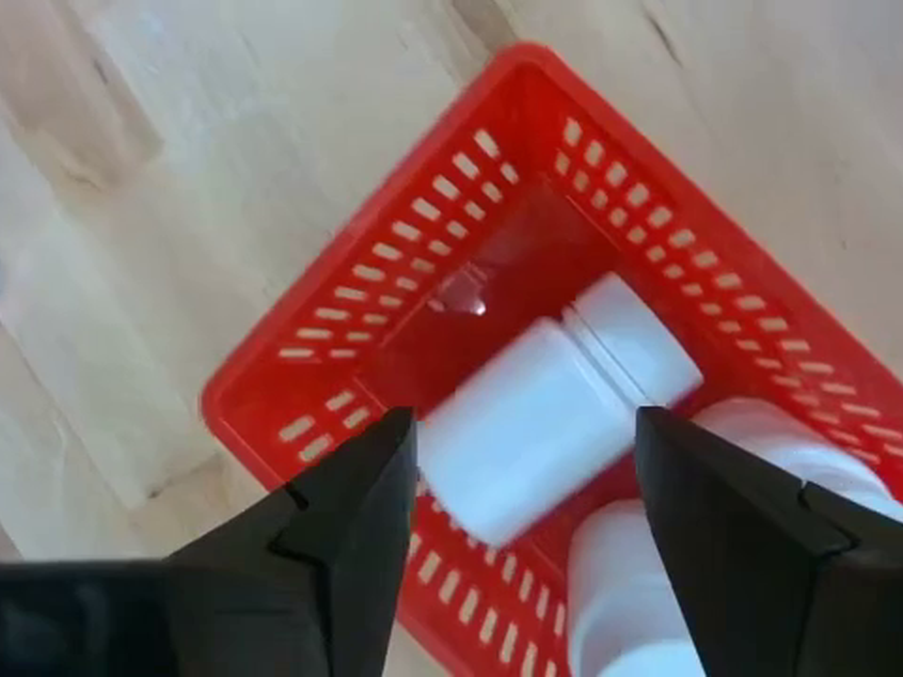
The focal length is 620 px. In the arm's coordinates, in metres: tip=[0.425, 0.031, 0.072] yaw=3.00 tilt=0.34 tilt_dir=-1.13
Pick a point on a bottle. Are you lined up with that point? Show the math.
Bottle: pixel (529, 431)
Spot straight below the gripper: (555, 400)
Offset right in the picture ≈ -0.006 m
Offset up in the picture ≈ -0.008 m
Picture right, in the arm's axes = (cos(yaw), sin(yaw)) = (cos(3.00), sin(3.00)) = (-0.990, 0.141)
Picture up, in the arm's axes = (-sin(yaw), cos(yaw)) = (-0.141, -0.990)
Move = offset right × picture right + offset up × picture up = -0.006 × (-0.990, 0.141) + (-0.008) × (-0.141, -0.990) = (0.007, 0.007) m
Goal = tip + move = (0.425, 0.031) + (0.007, 0.007) = (0.432, 0.038) m
Distance to move = √(0.007² + 0.007²) = 0.010 m
Lined up (within 0.02 m)? 0.010 < 0.02, so yes
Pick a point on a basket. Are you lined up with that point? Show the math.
Basket: pixel (533, 200)
Spot straight below the gripper: (555, 400)
Offset right in the picture ≈ -0.009 m
Offset up in the picture ≈ 0.053 m
Picture right, in the arm's axes = (cos(yaw), sin(yaw)) = (cos(3.00), sin(3.00)) = (-0.990, 0.141)
Picture up, in the arm's axes = (-sin(yaw), cos(yaw)) = (-0.141, -0.990)
Move = offset right × picture right + offset up × picture up = -0.009 × (-0.990, 0.141) + 0.053 × (-0.141, -0.990) = (0.001, -0.054) m
Goal = tip + move = (0.425, 0.031) + (0.001, -0.054) = (0.426, -0.023) m
Distance to move = √(0.001² + (-0.054)²) = 0.054 m
Lined up (within 0.02 m)? 0.054 ≥ 0.02, so no
